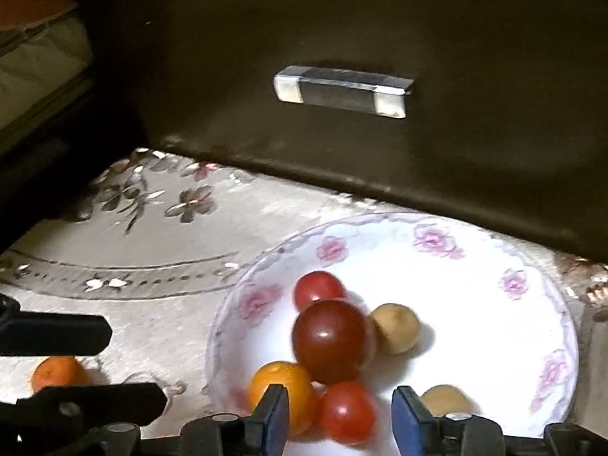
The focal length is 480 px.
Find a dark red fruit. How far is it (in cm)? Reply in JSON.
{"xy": [332, 338], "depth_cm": 21.0}
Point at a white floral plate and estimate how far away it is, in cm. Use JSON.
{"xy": [490, 270], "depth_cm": 26.4}
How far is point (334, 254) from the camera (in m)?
0.288
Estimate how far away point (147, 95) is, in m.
0.383
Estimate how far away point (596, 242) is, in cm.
27.7
